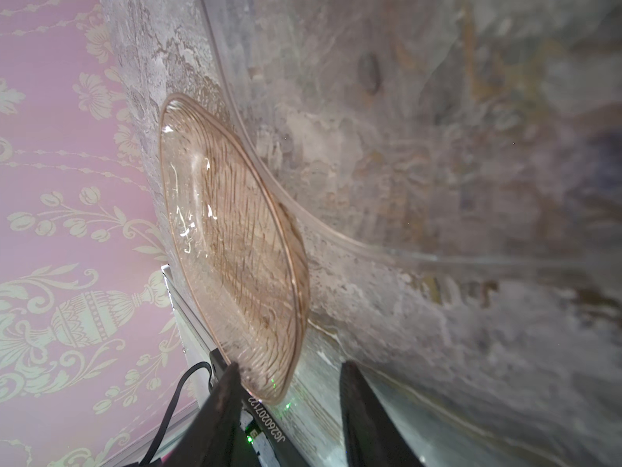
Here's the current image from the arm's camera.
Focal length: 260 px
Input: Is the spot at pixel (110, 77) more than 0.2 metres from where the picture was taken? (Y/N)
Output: Y
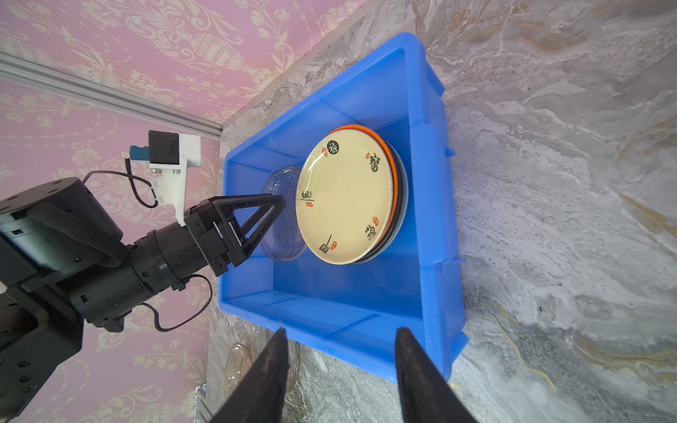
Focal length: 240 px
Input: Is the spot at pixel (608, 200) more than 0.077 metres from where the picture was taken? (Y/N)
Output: Y
